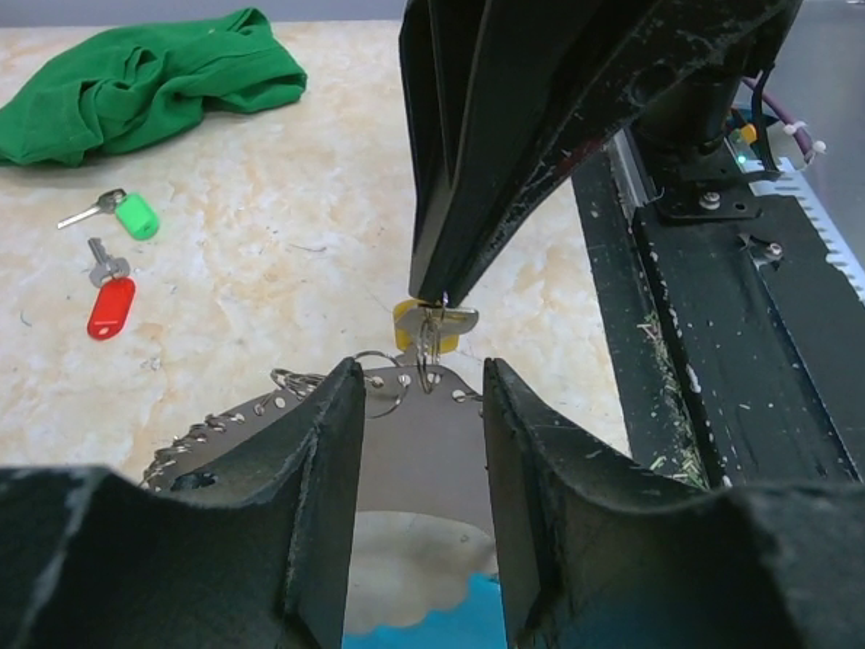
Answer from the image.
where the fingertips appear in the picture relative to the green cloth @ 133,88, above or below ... below
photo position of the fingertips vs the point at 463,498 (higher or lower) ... higher
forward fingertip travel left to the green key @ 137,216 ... 22 cm
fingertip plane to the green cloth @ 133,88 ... 32 cm
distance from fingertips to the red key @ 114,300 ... 29 cm
